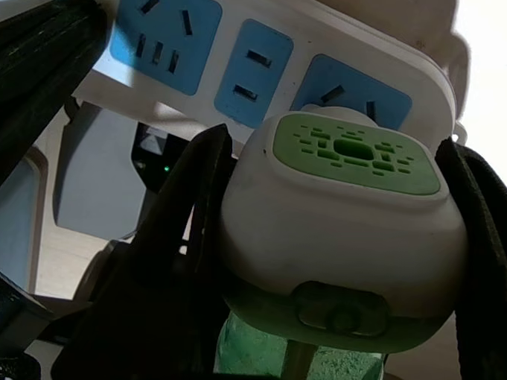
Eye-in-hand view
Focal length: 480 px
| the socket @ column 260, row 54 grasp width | 0.021 meters |
